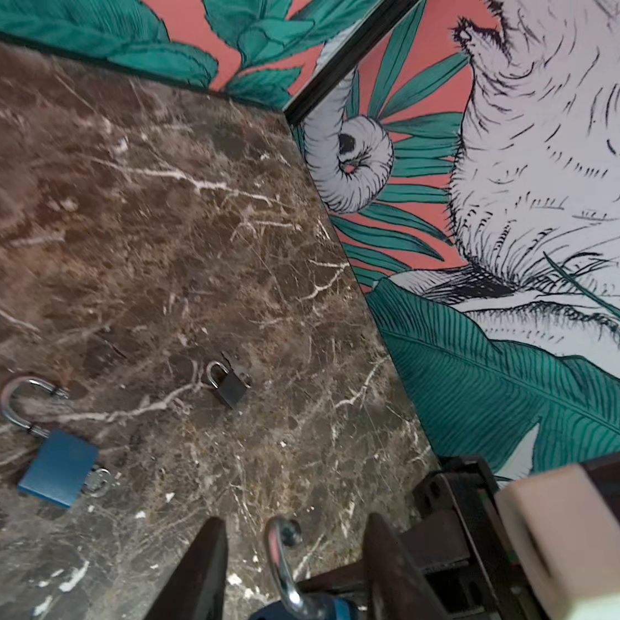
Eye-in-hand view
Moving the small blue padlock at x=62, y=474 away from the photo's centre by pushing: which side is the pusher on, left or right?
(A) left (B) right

B

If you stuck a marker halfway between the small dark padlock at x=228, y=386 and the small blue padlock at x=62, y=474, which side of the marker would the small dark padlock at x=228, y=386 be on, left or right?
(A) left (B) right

B

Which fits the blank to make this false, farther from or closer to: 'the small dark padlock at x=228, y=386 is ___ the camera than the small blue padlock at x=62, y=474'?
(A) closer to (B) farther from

A

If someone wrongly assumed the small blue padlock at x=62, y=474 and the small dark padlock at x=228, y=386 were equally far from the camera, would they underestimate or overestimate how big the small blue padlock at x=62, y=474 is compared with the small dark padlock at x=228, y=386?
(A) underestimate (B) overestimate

B

